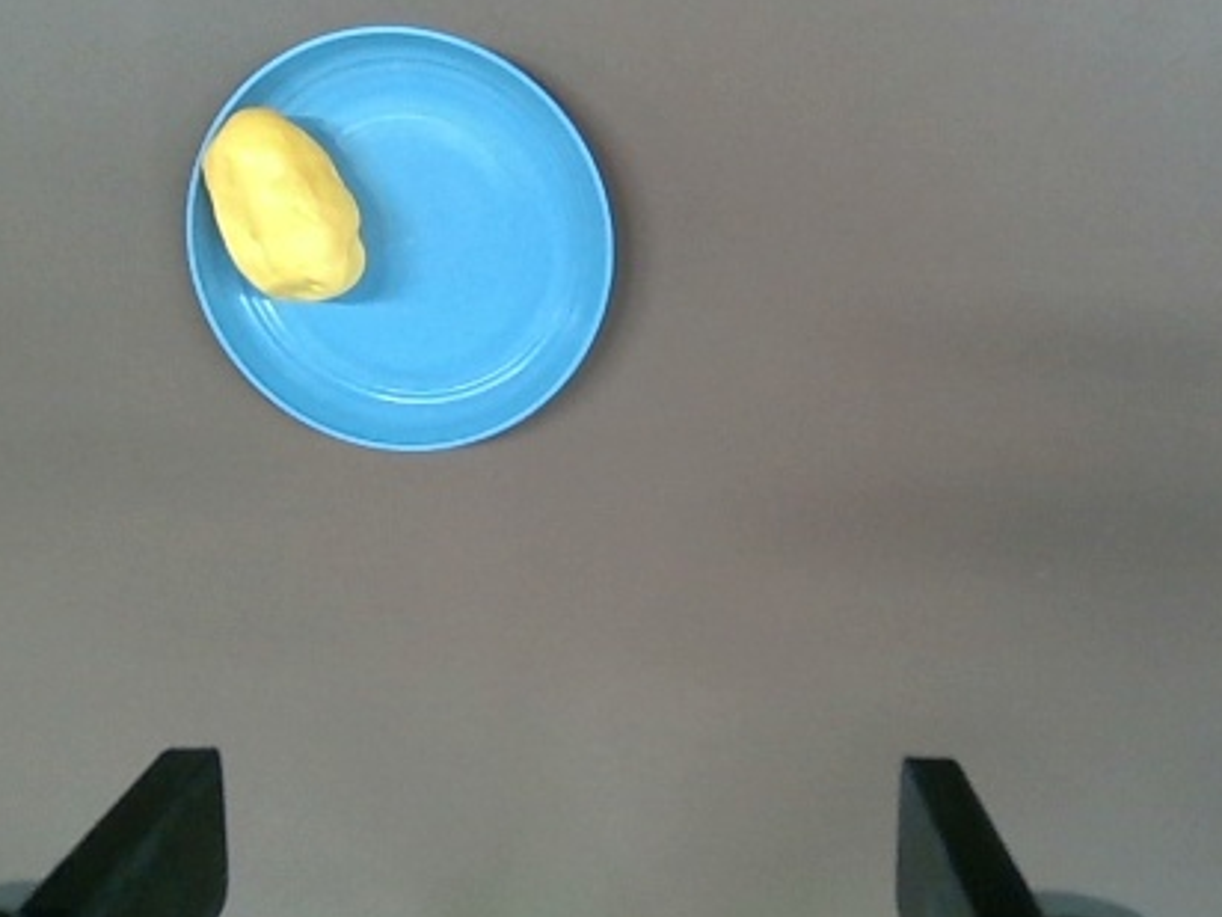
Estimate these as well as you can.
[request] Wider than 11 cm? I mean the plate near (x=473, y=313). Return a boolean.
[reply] True
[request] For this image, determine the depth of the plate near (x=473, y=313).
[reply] 55.6 cm.
